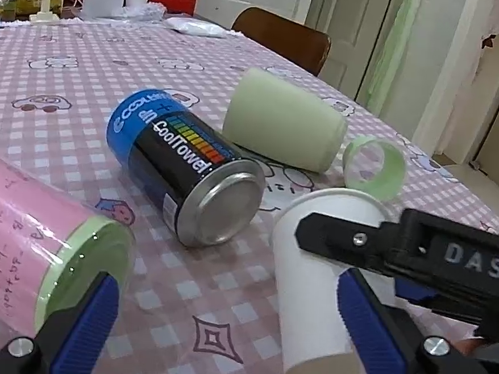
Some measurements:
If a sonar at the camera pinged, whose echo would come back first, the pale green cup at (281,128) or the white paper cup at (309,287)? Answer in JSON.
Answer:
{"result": "the white paper cup"}
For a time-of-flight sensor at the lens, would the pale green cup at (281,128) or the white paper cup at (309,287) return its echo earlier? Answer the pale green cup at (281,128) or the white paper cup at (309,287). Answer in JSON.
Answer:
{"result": "the white paper cup"}
